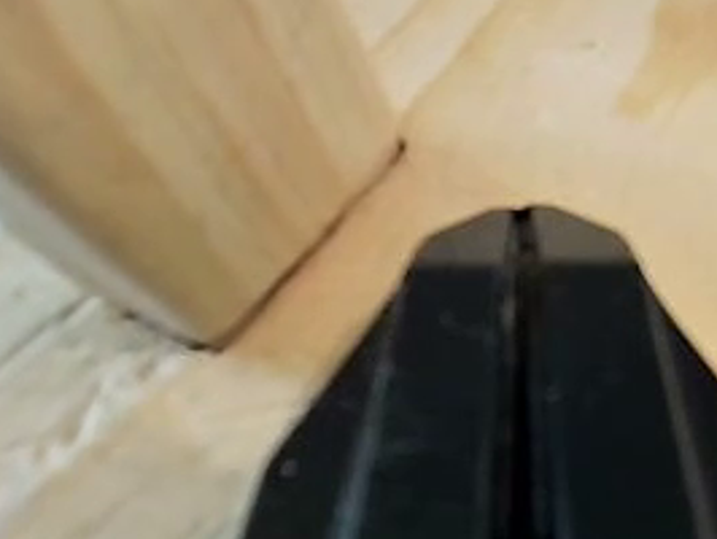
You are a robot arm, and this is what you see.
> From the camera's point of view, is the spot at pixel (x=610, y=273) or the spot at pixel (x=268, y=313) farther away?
spot at pixel (x=268, y=313)
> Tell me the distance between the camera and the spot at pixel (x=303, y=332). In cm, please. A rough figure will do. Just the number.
10
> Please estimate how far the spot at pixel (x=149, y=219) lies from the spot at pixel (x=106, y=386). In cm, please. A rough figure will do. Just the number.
2
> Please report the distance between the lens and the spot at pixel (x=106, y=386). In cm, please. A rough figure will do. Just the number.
9
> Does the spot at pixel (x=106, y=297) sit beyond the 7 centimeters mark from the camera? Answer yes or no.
Yes.
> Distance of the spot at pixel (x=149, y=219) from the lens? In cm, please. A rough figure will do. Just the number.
9
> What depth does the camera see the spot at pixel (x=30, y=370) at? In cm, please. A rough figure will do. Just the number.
10
